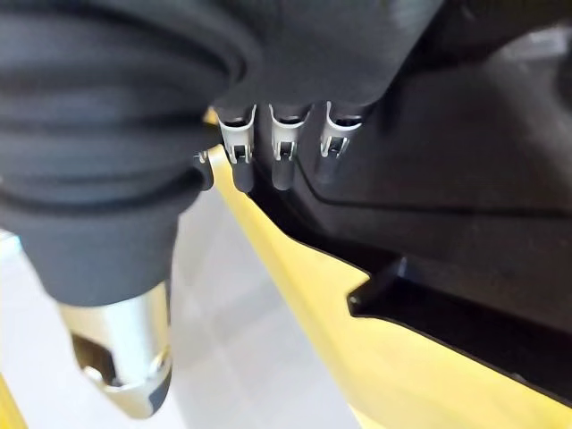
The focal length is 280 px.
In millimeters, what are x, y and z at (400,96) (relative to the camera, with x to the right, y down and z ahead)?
(63, -65, 139)

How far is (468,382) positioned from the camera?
0.186 meters

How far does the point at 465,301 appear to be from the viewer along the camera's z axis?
0.534ft

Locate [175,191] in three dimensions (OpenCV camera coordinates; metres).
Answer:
(-0.021, -0.008, 0.060)

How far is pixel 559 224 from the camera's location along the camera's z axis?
11.2 cm

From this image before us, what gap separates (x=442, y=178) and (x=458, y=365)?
0.130 m

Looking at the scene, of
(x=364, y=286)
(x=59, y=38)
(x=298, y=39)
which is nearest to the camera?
(x=59, y=38)

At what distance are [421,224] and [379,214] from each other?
0.094 ft

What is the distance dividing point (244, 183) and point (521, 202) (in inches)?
5.19

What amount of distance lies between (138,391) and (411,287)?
167 mm

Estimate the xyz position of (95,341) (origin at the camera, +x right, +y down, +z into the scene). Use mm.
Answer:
(-43, 28, 69)

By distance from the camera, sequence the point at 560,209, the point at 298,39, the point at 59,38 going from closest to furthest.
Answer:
the point at 59,38, the point at 298,39, the point at 560,209

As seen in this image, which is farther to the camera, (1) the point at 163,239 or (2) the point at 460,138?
(2) the point at 460,138

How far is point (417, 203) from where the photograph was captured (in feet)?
0.523

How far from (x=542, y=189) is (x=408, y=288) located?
0.095 metres

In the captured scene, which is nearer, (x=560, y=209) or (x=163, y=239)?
(x=163, y=239)

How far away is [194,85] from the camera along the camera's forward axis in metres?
0.052

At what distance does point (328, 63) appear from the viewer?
7.1 centimetres

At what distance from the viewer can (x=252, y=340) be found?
2.210 feet

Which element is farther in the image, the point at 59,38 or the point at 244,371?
the point at 244,371

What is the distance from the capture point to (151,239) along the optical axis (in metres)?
0.061

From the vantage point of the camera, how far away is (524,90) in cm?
10.2

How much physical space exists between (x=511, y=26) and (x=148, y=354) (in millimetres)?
157
